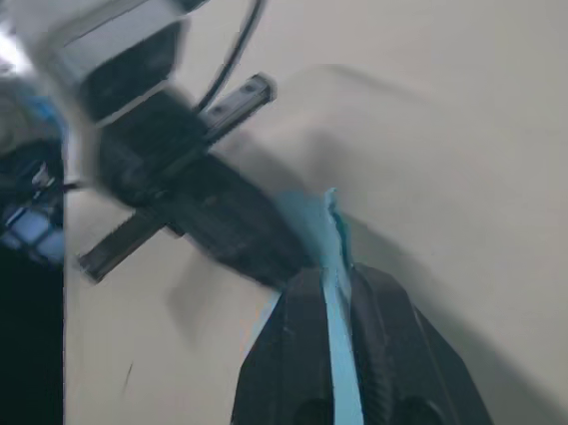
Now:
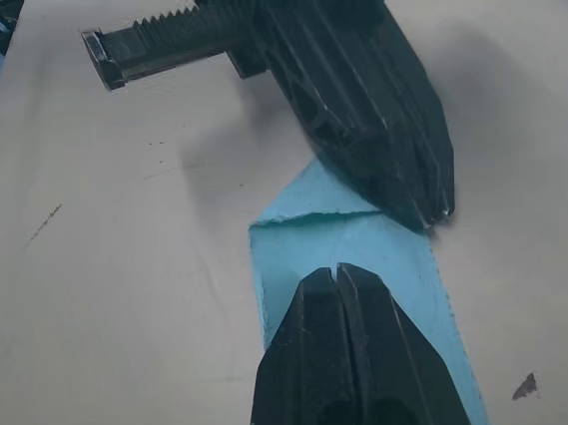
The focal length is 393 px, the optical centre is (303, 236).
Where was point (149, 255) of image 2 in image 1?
[180, 371]
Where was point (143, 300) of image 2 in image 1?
[182, 405]
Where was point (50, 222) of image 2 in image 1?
[116, 367]
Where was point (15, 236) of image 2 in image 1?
[97, 384]
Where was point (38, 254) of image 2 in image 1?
[114, 393]
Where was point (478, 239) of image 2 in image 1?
hidden
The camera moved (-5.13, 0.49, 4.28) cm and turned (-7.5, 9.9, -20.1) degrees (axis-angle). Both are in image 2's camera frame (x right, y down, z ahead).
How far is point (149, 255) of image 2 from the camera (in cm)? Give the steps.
In image 1: (180, 371)
Lens distortion: small
Corrected for the turn = (180, 371) rotated by (7.5, -9.9, 20.1) degrees = (73, 261)
Shift in x = 73 − 149 = -76 px
Pixels from centre = 73 − 303 = -230 px
Depth = (focal length × move right − pixels from centre × move ahead) / shift = (393 × (-5.13) − (-230) × 4.28) / (-76) = (-2016.09 − (-984.4)) / (-76) = -1031.69 / (-76) = 13.6 cm
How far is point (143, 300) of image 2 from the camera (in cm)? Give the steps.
In image 1: (182, 405)
Lens distortion: small
Corrected for the turn = (182, 405) rotated by (7.5, -9.9, 20.1) degrees = (65, 294)
Shift in x = 65 − 143 = -78 px
Pixels from centre = 65 − 303 = -238 px
Depth = (focal length × move right − pixels from centre × move ahead) / shift = (393 × (-5.13) − (-238) × 4.28) / (-78) = (-2016.09 − (-1018.64)) / (-78) = -997.45 / (-78) = 12.8 cm
